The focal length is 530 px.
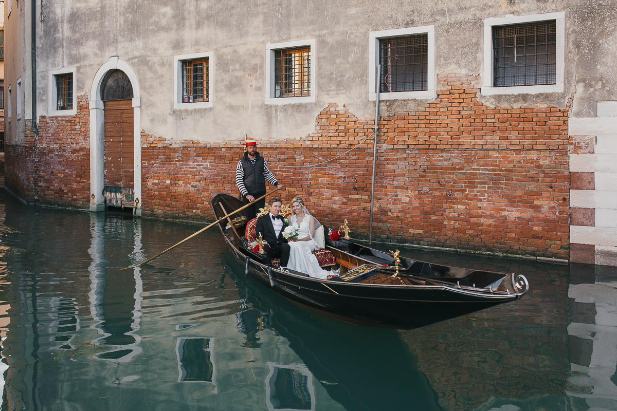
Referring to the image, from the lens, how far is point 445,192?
8234 mm

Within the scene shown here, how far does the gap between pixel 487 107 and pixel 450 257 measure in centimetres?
227

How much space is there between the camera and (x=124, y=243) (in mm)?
8898

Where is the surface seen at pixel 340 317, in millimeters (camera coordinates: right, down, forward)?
(301, 1065, 5090)

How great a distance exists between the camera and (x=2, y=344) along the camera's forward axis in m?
4.50

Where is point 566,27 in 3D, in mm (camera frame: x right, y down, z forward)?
(3503, -2416, 7246)

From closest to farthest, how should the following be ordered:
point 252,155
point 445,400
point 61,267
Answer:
point 445,400
point 61,267
point 252,155

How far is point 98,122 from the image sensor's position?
1245 cm

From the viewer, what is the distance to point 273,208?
6473mm

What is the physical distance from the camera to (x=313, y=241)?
6383mm

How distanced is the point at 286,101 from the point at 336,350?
19.9 ft

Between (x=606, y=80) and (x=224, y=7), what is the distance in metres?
6.82

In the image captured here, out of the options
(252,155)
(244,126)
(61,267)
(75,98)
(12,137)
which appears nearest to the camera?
(61,267)

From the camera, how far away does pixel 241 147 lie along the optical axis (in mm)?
10344

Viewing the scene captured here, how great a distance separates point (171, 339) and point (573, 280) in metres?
4.81

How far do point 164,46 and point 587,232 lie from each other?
28.4ft

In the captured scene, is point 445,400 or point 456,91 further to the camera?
point 456,91

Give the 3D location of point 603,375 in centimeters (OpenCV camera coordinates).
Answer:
(217, 125, 394)

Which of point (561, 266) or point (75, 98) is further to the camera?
point (75, 98)

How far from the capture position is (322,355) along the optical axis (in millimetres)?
4445

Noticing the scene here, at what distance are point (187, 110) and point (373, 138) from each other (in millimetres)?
4203

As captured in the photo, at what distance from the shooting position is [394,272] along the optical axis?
17.1ft

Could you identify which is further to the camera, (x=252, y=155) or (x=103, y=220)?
(x=103, y=220)
